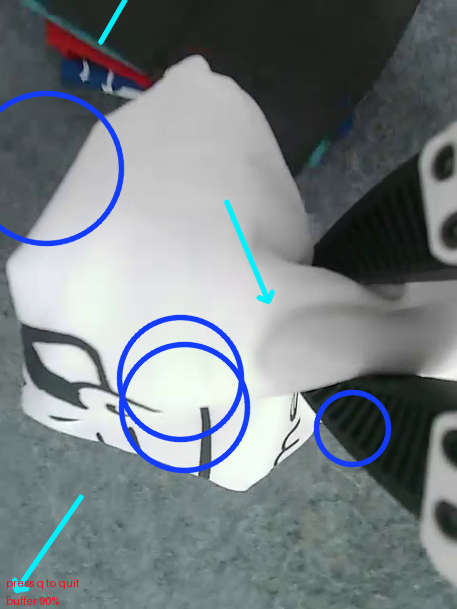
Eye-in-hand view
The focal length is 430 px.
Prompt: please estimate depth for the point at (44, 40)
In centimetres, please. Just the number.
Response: 24.5

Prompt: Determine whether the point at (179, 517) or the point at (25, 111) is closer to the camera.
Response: point at (25, 111)

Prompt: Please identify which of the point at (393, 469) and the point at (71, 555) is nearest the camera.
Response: point at (393, 469)

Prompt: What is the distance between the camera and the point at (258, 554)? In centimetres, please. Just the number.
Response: 31.7

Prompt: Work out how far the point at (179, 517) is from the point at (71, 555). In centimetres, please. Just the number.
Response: 7.9

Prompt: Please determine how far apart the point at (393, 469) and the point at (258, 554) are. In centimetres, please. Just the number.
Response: 27.6

